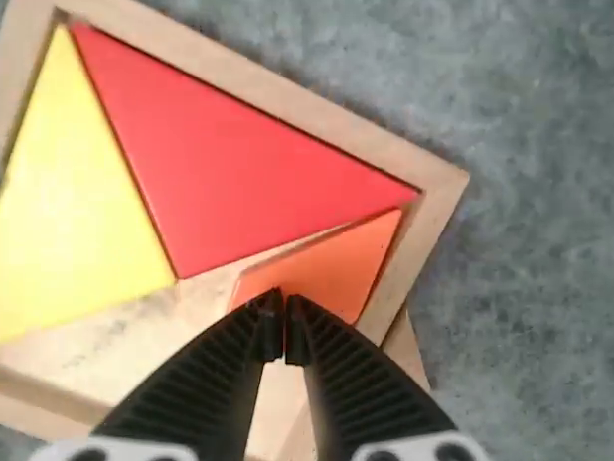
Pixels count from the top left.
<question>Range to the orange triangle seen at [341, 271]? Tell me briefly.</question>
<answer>That's 12.5 cm.</answer>
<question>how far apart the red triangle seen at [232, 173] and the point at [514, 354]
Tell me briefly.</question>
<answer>I get 10.4 cm.</answer>
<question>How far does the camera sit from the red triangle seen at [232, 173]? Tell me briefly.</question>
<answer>Around 11.6 cm.</answer>
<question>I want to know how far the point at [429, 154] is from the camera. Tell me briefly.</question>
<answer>I'd say 11.9 cm.</answer>
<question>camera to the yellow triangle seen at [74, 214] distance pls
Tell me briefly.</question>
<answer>Around 11.7 cm.</answer>
